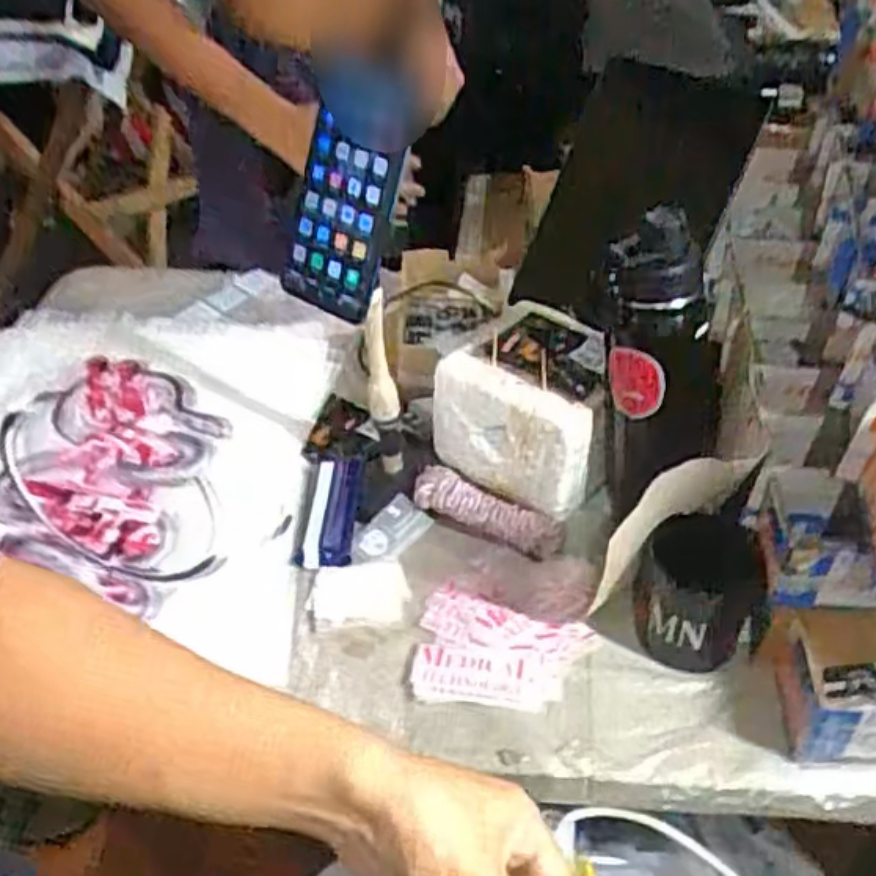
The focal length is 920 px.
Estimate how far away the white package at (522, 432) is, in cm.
78.1
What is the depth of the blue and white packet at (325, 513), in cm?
79.3
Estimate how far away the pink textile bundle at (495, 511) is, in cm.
78.1
